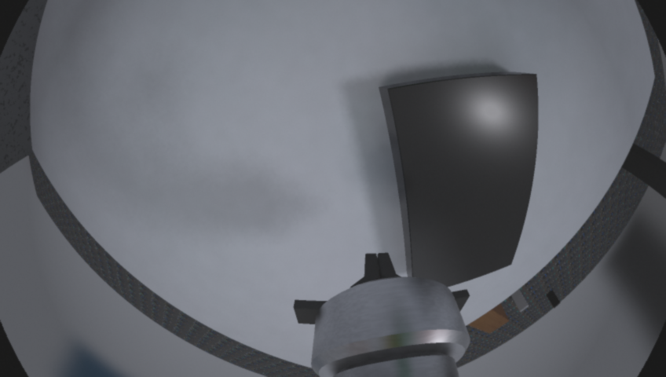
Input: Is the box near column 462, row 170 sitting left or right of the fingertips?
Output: Going by the photo, right.
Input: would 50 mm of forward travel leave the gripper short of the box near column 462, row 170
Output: no
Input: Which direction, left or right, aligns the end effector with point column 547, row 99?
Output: Right, I think.
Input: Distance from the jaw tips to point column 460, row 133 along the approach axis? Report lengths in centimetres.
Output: 3.2 cm forward.
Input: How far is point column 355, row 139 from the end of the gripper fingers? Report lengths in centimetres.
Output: The gap is 9.7 cm.
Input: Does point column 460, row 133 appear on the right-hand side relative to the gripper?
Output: yes
